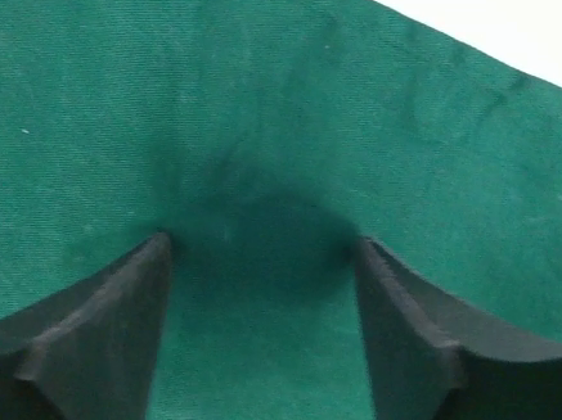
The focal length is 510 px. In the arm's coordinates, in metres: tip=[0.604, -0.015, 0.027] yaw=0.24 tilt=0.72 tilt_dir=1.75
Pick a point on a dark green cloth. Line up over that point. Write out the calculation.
Dark green cloth: at (102, 70)
Going straight down, the gripper lands at: (261, 244)
Offset right in the picture ≈ -0.044 m
Offset up in the picture ≈ 0.051 m
Picture right, in the arm's axes = (cos(yaw), sin(yaw)) = (cos(0.24), sin(0.24)) = (0.971, 0.238)
Picture up, in the arm's axes = (-sin(yaw), cos(yaw)) = (-0.238, 0.971)
Move = offset right · picture right + offset up · picture up = -0.044 · (0.971, 0.238) + 0.051 · (-0.238, 0.971) = (-0.055, 0.039) m
Goal = tip + move = (0.604, -0.015) + (-0.055, 0.039) = (0.549, 0.024) m
Length of the move = √((-0.055)² + 0.039²) = 0.067 m
Lined up already (within 0.02 m)? 0.067 ≥ 0.02, so no
